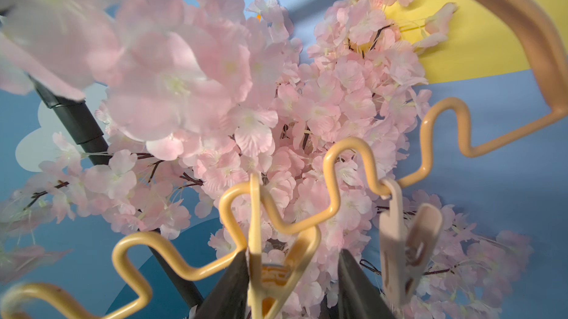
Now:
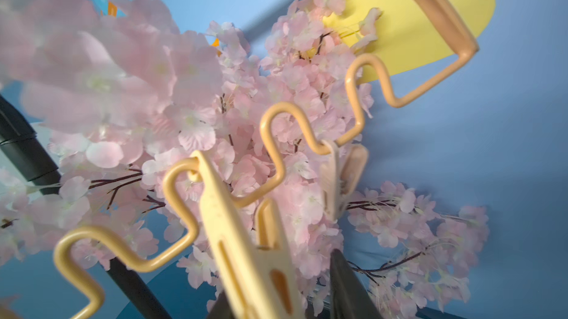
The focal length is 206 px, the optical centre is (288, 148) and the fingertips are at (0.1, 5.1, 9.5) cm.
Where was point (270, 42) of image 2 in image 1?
[320, 28]
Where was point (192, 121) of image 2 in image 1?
[250, 121]
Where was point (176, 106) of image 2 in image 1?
[240, 106]
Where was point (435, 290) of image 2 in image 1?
[460, 311]
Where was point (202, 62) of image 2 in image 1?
[268, 58]
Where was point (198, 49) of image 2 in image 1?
[268, 45]
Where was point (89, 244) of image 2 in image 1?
[133, 214]
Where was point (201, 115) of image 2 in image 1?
[261, 117]
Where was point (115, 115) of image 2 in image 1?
[189, 120]
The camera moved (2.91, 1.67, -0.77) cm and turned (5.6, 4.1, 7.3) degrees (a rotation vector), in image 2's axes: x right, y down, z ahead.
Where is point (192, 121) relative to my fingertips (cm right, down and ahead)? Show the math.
Match in image 1: (250, 121)
Lens distortion: small
Corrected for the turn = (250, 121) rotated by (-5.6, -4.1, -7.3) degrees = (233, 147)
Parallax in x = 233 - 192 = 41 px
Pixels from centre = 233 - 288 = -55 px
Depth = (focal length * move right - pixels from centre * move ahead) / parallax = (206 * 2.91 - (-55) * (-0.77)) / 41 = (599.46 - 42.35) / 41 = 557.11 / 41 = 13.6 cm
Right of the camera = (x - centre x) * depth / focal length = (192 - 288) * 13.6 / 206 = -6.3 cm
Down from the camera = (y - centre y) * depth / focal length = (121 - 148) * 13.6 / 206 = -1.8 cm
Offset = (right, down, depth) - fingertips = (-6.3, -1.8, 13.6) - (0.1, 5.1, 9.5) = (-6.4, -6.9, 4.1) cm
Would the fingertips close on that exact spot? no
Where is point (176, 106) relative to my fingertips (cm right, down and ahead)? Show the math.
Match in image 1: (240, 106)
Lens distortion: small
Corrected for the turn = (240, 106) rotated by (-5.6, -4.1, -7.3) degrees = (221, 133)
Parallax in x = 221 - 176 = 45 px
Pixels from centre = 221 - 288 = -67 px
Depth = (focal length * move right - pixels from centre * move ahead) / parallax = (206 * 2.91 - (-67) * (-0.77)) / 45 = (599.46 - 51.59) / 45 = 547.87 / 45 = 12.2 cm
Right of the camera = (x - centre x) * depth / focal length = (176 - 288) * 12.2 / 206 = -6.6 cm
Down from the camera = (y - centre y) * depth / focal length = (106 - 148) * 12.2 / 206 = -2.5 cm
Offset = (right, down, depth) - fingertips = (-6.6, -2.5, 12.2) - (0.1, 5.1, 9.5) = (-6.7, -7.6, 2.7) cm
Would the fingertips close on that exact spot? no
